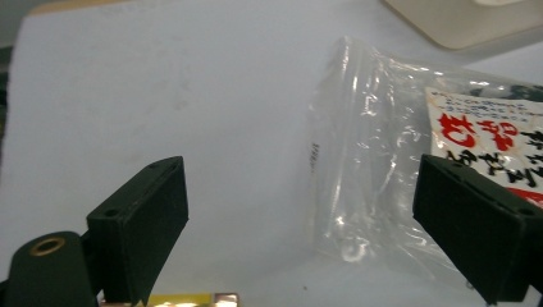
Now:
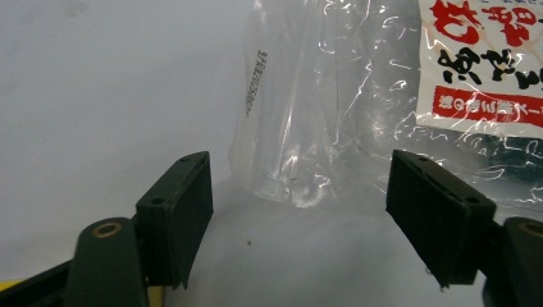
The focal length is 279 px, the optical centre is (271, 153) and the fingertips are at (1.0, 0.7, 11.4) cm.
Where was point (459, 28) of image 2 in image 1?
[460, 135]
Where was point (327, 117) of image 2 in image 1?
[365, 194]
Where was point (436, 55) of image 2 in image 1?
[444, 154]
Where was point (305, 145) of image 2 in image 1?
[349, 214]
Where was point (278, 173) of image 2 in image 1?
[330, 234]
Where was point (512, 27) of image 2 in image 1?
[500, 136]
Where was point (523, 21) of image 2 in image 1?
[508, 132]
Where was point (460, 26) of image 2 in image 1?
[460, 133]
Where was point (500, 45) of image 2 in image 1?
[491, 149]
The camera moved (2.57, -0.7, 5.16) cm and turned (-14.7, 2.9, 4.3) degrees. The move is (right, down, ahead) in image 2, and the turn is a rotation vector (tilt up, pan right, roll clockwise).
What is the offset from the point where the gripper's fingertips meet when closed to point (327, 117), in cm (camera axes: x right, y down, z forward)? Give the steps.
In image 1: (365, 194)
Lens distortion: small
With the camera's turn undone = (365, 194) rotated by (14.7, -2.9, -4.3) degrees = (349, 115)
Shift in x = 349 - 327 = 22 px
Pixels from centre = 349 - 271 = 78 px
Depth = (focal length × move right - pixels from centre × move ahead) / shift = (279 × 2.57 - 78 × 5.16) / 22 = (717.03 - 402.48) / 22 = 314.55 / 22 = 14.3 cm
Right of the camera = (x - centre x) × depth / focal length = (327 - 271) × 14.3 / 279 = 2.9 cm
Down from the camera = (y - centre y) × depth / focal length = (117 - 153) × 14.3 / 279 = -1.8 cm
From the fingertips = (right, down, depth) - fingertips = (2.9, -1.8, 14.3) - (1.0, 0.7, 11.4) = (1.9, -2.5, 2.9) cm
Would closing now pinch that exact spot? no
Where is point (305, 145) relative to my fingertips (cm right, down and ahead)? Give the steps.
In image 1: (349, 214)
Lens distortion: small
With the camera's turn undone = (349, 214) rotated by (14.7, -2.9, -4.3) degrees = (334, 136)
Shift in x = 334 - 305 = 29 px
Pixels from centre = 334 - 271 = 63 px
Depth = (focal length × move right - pixels from centre × move ahead) / shift = (279 × 2.57 - 63 × 5.16) / 29 = (717.03 - 325.08) / 29 = 391.95 / 29 = 13.5 cm
Right of the camera = (x - centre x) × depth / focal length = (305 - 271) × 13.5 / 279 = 1.6 cm
Down from the camera = (y - centre y) × depth / focal length = (145 - 153) × 13.5 / 279 = -0.4 cm
From the fingertips = (right, down, depth) - fingertips = (1.6, -0.4, 13.5) - (1.0, 0.7, 11.4) = (0.6, -1.1, 2.1) cm
Would closing now pinch that exact spot? no
